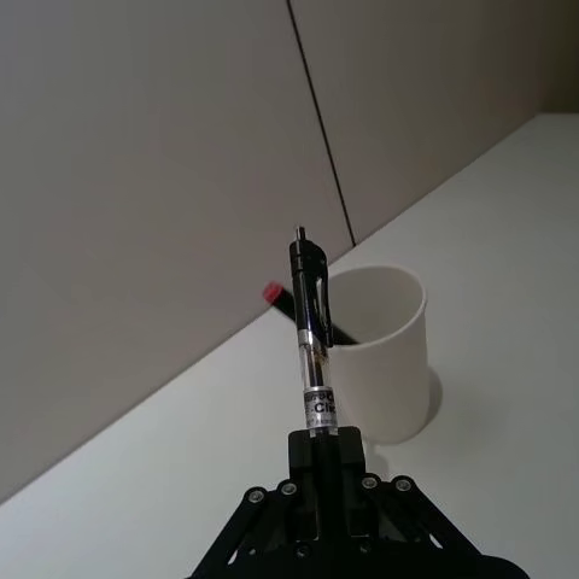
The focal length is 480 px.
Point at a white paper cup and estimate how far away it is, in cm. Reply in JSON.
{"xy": [379, 374], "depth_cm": 28.6}
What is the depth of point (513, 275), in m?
0.422
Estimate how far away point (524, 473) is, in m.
0.285
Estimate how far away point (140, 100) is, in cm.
36.9
